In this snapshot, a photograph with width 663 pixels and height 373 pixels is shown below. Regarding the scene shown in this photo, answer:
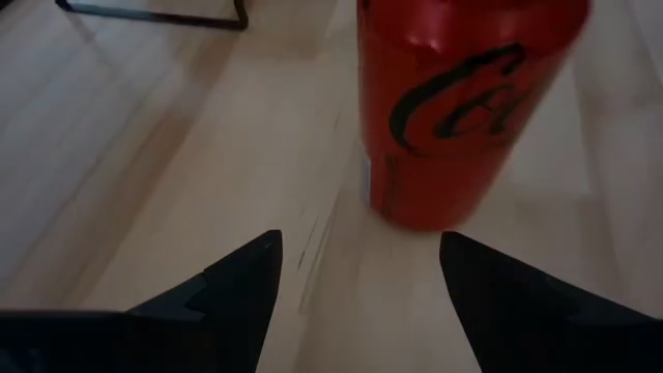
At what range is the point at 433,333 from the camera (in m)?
0.148

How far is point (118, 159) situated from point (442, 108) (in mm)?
210

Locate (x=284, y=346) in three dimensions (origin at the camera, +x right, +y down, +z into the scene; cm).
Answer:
(-2.2, 7.0, 15.0)

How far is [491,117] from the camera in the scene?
10.1 centimetres

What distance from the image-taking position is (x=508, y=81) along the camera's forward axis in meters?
0.091

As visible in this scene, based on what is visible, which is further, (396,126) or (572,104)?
(572,104)

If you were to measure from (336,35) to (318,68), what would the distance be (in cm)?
4.1

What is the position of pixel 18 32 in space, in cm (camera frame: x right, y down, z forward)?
(-29.5, -14.7, 31.1)

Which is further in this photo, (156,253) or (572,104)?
(572,104)

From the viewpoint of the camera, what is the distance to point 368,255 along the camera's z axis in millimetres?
169

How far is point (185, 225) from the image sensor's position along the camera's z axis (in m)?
0.187

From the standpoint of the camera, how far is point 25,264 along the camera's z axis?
183mm

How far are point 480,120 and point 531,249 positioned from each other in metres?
0.095

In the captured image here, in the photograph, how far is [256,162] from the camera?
20.6 cm

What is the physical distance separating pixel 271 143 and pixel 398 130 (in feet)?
0.384

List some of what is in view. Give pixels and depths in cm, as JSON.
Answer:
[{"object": "can", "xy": [456, 114], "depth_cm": 10.0}]

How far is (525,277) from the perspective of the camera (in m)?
0.072

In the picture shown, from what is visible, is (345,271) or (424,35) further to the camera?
(345,271)
